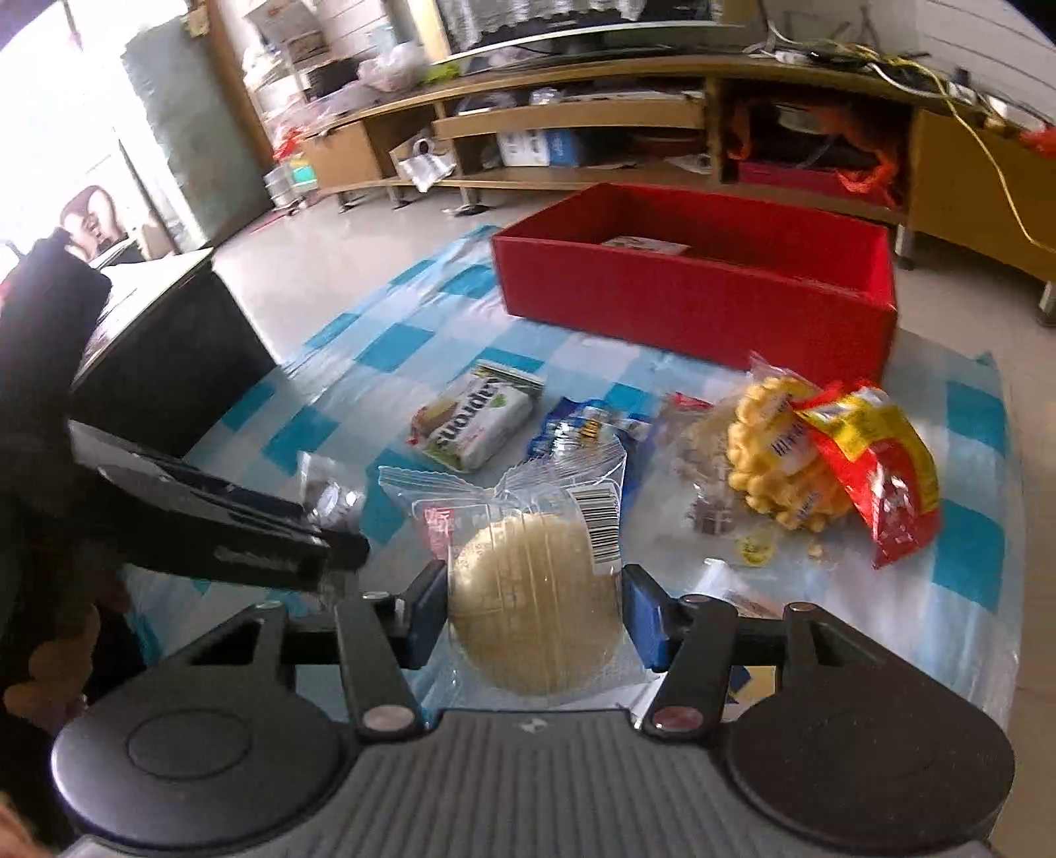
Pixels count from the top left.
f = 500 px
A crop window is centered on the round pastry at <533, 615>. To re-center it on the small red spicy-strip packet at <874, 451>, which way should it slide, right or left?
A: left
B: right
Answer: B
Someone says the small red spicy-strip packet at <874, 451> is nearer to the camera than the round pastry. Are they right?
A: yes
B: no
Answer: B
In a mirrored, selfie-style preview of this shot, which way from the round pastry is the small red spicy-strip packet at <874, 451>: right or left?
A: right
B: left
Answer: B
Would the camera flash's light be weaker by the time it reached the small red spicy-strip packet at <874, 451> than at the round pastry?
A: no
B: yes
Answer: B
